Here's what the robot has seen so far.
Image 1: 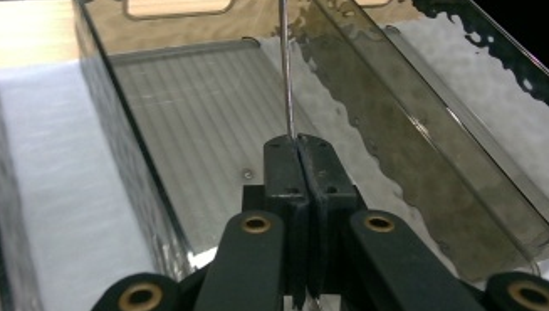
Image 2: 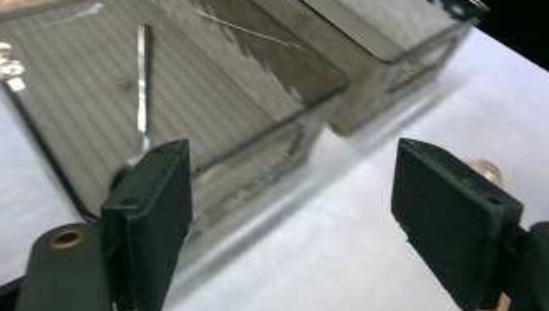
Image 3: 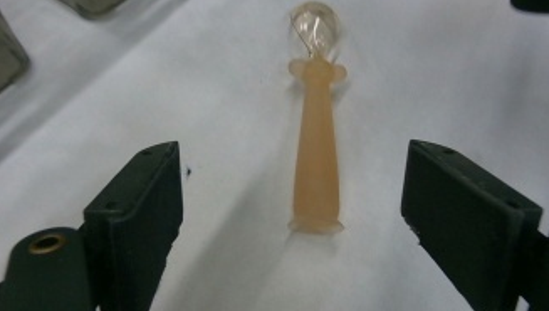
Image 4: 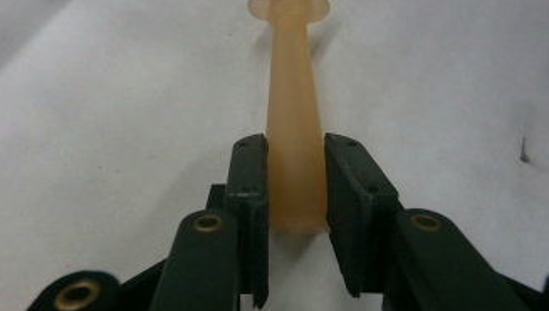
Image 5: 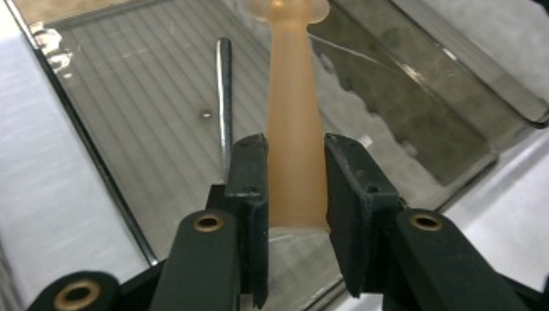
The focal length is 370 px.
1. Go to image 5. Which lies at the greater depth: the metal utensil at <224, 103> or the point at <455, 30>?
point at <455, 30>
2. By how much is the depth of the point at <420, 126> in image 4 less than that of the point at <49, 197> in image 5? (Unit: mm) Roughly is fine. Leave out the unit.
67
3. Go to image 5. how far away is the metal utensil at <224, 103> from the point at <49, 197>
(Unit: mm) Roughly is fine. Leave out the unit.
118
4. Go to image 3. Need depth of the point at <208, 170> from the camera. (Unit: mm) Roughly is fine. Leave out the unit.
154
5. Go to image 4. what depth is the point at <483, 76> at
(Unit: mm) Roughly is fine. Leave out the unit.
135
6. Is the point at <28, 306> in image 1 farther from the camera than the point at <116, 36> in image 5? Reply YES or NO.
NO.
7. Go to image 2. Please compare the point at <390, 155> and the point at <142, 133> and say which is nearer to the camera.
point at <142, 133>
